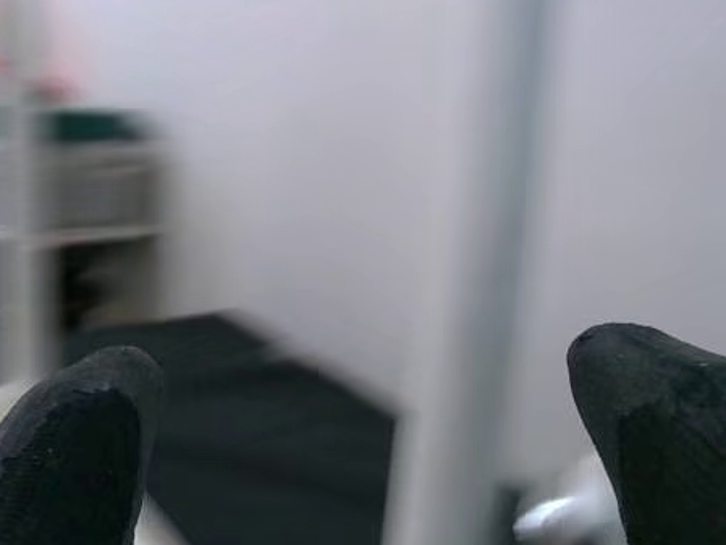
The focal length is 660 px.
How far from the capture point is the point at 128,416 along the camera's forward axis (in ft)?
0.261

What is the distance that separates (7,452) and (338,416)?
0.767 meters

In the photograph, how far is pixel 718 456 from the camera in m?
0.068

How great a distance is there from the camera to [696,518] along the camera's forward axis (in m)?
0.070

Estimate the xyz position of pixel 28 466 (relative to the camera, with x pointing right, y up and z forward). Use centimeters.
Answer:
(-3.4, -2.0, 6.3)

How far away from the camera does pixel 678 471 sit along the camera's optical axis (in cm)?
7.2

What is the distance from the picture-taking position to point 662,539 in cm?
7.5

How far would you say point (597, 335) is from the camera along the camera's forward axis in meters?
0.098

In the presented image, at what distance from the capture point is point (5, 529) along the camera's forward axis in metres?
0.059

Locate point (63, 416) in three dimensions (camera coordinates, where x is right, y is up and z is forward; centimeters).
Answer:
(-3.3, -1.6, 7.0)

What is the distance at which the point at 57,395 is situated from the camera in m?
0.073

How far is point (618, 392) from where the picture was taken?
0.282 ft

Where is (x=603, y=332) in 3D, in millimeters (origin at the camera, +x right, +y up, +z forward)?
(35, -9, 97)
